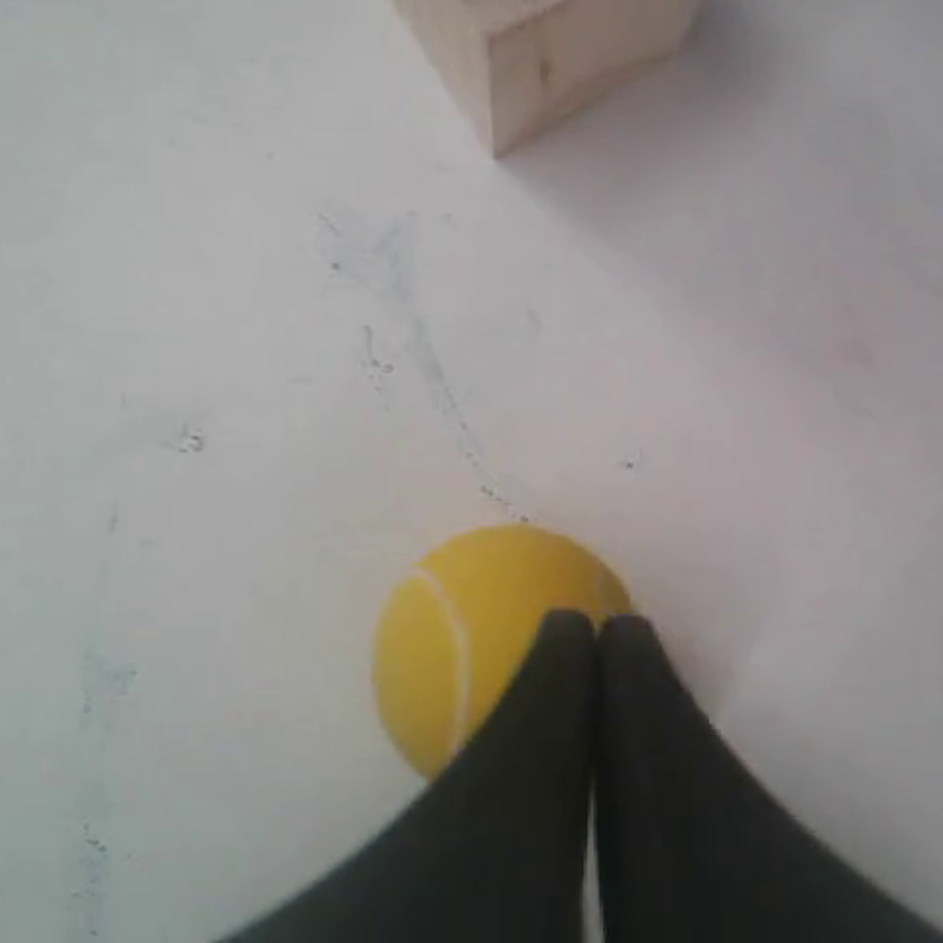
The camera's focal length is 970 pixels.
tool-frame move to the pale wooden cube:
0.014 metres to the left; 0.073 metres up; 0.130 metres forward
